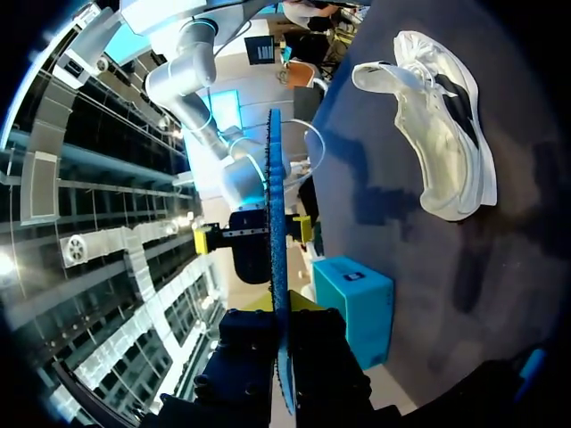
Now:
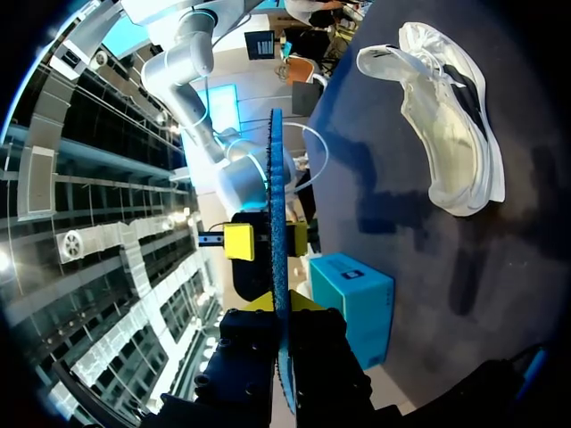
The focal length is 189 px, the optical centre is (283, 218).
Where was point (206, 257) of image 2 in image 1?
[210, 261]
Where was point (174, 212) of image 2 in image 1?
[178, 217]
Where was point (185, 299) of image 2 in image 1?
[189, 302]
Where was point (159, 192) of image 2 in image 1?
[162, 196]
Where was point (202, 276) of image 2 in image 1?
[207, 280]
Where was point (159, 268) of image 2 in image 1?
[163, 272]
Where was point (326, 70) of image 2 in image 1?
[327, 74]
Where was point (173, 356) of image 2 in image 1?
[177, 359]
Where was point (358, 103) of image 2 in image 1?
[357, 110]
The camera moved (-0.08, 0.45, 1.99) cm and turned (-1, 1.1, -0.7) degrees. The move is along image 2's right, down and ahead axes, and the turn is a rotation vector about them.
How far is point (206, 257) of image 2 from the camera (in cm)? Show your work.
Match in image 1: (210, 261)
Lens distortion: too large to triangulate
Estimated depth ≈ 623.2 cm
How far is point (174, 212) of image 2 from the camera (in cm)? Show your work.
Match in image 1: (178, 217)
Lens distortion: too large to triangulate
Estimated depth ≈ 570.7 cm
